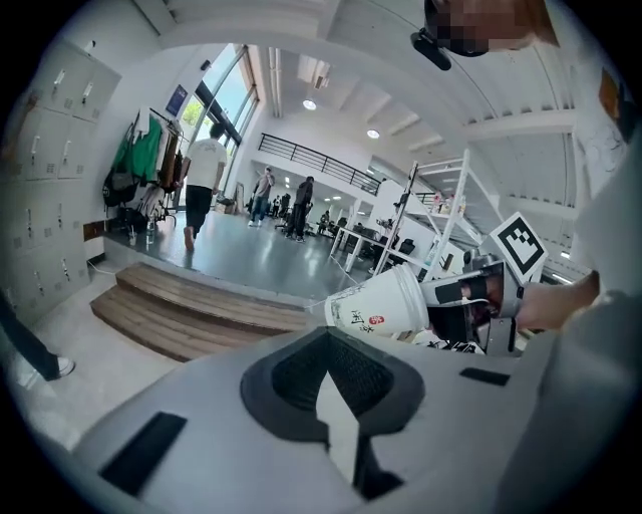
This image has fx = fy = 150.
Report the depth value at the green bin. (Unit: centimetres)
I'd need a view that shows the green bin, and this one doesn't.
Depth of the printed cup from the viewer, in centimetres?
14 centimeters
